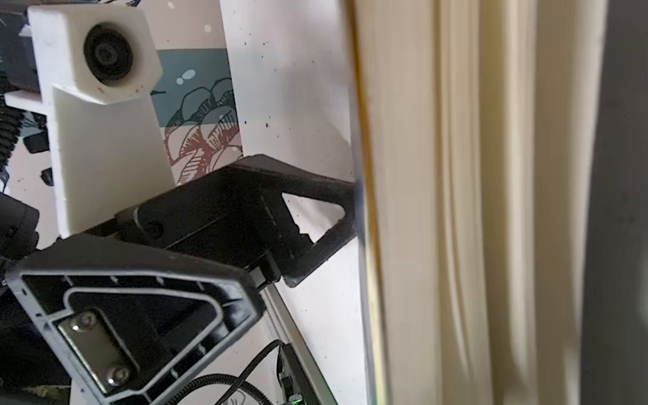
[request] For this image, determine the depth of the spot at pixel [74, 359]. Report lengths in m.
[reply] 0.17 metres.
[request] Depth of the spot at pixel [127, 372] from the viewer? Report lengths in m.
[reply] 0.17 metres.
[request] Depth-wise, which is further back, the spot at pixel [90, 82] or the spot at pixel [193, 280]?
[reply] The spot at pixel [90, 82].
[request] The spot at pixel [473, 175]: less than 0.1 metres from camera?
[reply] Yep.
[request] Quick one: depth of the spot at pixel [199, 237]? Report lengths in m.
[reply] 0.22 metres.
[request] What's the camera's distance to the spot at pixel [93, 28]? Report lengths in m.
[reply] 0.19 metres.
